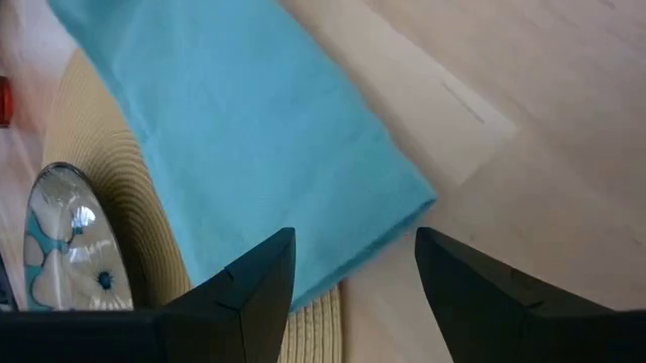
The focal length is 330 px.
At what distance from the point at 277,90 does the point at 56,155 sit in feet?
0.962

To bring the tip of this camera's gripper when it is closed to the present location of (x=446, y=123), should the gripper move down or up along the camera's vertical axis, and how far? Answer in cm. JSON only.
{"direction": "up", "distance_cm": 3.9}

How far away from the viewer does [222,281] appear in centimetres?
6.7

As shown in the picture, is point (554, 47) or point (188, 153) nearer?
point (554, 47)

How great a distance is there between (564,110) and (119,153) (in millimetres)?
268

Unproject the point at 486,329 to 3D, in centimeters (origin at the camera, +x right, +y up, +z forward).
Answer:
(3.4, -3.1, 6.9)

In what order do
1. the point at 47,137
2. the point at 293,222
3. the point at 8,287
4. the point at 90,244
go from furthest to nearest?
the point at 8,287
the point at 47,137
the point at 90,244
the point at 293,222

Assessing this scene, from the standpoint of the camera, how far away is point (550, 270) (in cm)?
10.0

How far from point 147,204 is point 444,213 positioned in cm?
19.7

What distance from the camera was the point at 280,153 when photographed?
144 mm

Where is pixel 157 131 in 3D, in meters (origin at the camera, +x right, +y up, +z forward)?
(-0.099, 0.031, 0.194)

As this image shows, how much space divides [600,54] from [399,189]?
0.069 m

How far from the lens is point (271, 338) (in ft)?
0.249

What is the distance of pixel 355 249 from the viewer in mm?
129

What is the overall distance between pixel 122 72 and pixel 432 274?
22.4cm

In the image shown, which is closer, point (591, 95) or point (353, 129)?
point (591, 95)

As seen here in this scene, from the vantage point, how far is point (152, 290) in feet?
0.736

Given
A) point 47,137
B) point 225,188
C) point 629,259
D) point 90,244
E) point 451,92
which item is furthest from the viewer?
point 47,137

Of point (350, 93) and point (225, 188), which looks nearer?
point (350, 93)

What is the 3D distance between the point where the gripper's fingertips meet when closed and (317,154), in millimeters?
41

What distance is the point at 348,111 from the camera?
12.8 centimetres

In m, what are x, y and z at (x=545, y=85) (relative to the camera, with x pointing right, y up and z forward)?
(0.067, 0.030, 0.098)

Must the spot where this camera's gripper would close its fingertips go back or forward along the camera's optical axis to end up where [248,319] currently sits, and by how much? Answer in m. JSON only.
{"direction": "back", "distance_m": 0.049}

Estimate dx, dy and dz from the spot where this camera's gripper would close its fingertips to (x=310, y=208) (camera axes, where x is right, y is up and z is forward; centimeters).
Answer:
(-1.6, 0.8, 2.8)

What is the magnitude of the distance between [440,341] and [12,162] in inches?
20.66

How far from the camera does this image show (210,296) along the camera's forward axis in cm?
6.1

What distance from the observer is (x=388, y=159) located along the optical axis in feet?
0.396
